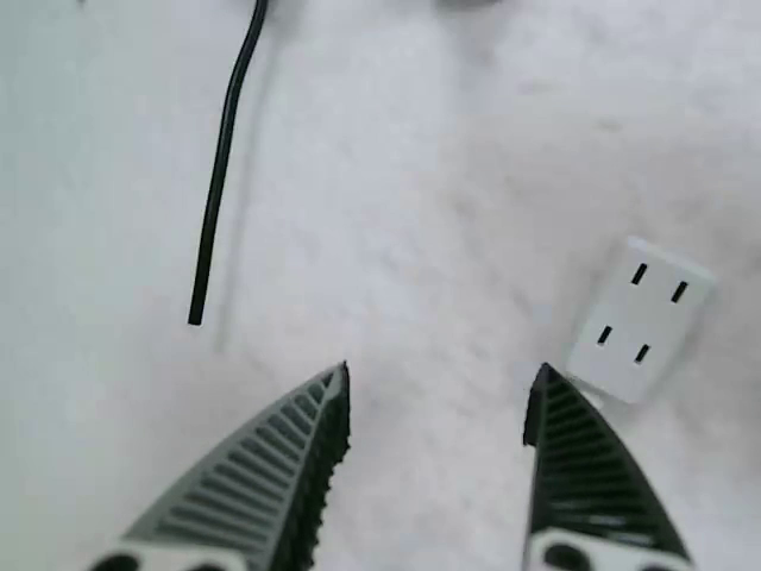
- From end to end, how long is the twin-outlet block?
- Roughly 1.9 inches.
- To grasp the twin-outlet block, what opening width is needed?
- Close to 1.2 inches.
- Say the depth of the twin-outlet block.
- The depth is 6.8 inches.
